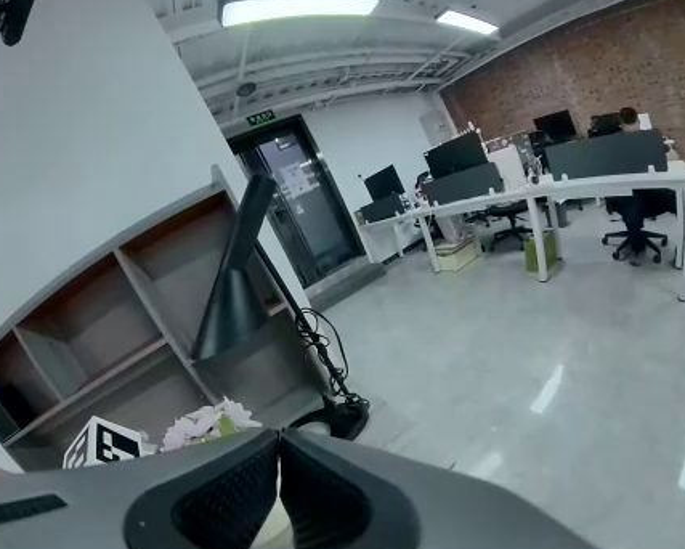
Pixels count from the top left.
Estimate the camera's range to the spot at [509, 296]. Reply in plain English. Answer: The spot at [509, 296] sits about 1934 millimetres away.
Estimate the camera's range to the spot at [405, 443]. Reply in plain English. Answer: The spot at [405, 443] sits about 383 millimetres away.
Estimate the camera's range to the spot at [220, 400]. Reply in plain English. Answer: The spot at [220, 400] sits about 461 millimetres away.
Estimate the camera's range to the spot at [243, 419]. Reply in plain English. Answer: The spot at [243, 419] sits about 266 millimetres away.
Estimate the camera's range to the spot at [355, 347]. Reply in plain English. Answer: The spot at [355, 347] sits about 2114 millimetres away.
